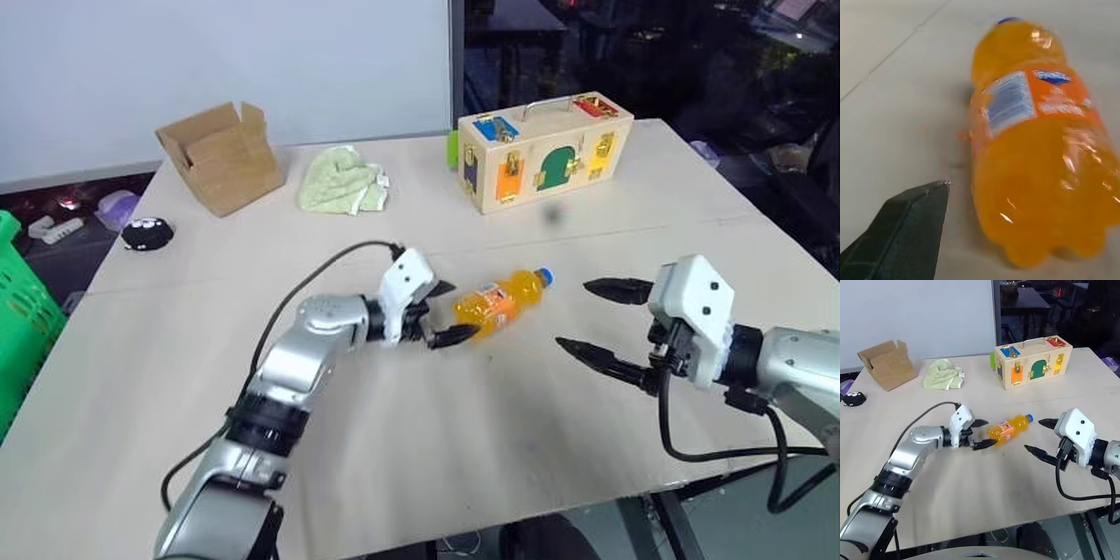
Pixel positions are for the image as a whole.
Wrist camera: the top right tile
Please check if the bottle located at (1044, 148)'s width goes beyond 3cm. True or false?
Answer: true
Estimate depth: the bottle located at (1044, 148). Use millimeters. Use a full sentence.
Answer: In camera coordinates, the bottle located at (1044, 148) has a depth of 109mm.
